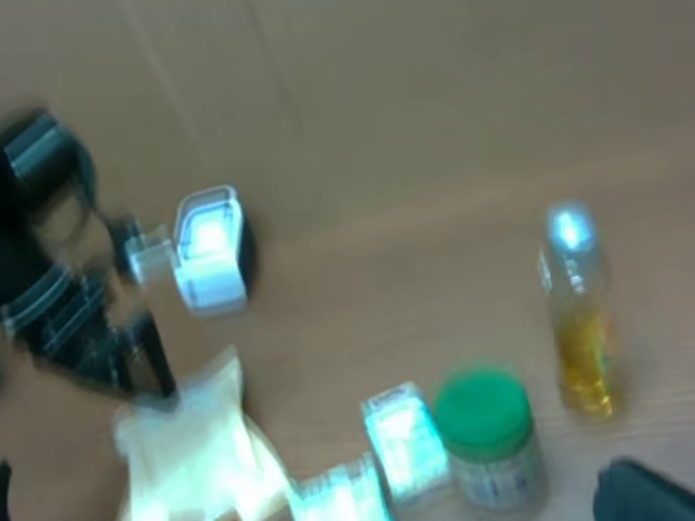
Prompt: What depth does the camera see pixel (326, 274) at? Reply in plain English.
Response: 73.9 centimeters from the camera.

Prompt: What depth does the camera see pixel (19, 187) at? Reply in plain English.
Response: 38.8 centimeters from the camera.

Prompt: What depth does the camera see pixel (435, 250) at? Reply in plain English.
Response: 70.2 centimeters from the camera.

Prompt: What depth does the camera see pixel (603, 348) at? Reply in plain English.
Response: 43.4 centimeters from the camera.

